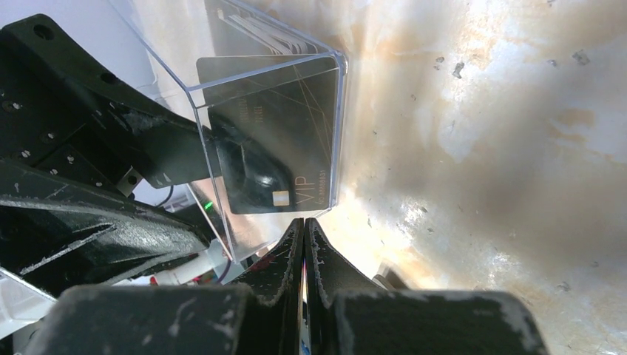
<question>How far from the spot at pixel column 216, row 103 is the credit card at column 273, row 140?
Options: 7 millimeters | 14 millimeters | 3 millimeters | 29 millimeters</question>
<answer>29 millimeters</answer>
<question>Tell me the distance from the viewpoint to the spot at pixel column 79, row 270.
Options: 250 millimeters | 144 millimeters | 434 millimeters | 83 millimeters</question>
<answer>144 millimeters</answer>
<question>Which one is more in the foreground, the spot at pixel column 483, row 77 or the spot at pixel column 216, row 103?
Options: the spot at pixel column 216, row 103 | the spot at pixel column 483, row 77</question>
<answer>the spot at pixel column 483, row 77</answer>
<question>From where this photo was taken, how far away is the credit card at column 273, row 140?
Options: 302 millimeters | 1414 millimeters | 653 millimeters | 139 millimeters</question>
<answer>139 millimeters</answer>
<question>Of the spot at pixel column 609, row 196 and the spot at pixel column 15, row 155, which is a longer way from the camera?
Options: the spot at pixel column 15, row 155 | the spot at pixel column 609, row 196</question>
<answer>the spot at pixel column 15, row 155</answer>
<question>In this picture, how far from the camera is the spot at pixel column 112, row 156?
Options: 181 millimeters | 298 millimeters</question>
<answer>181 millimeters</answer>
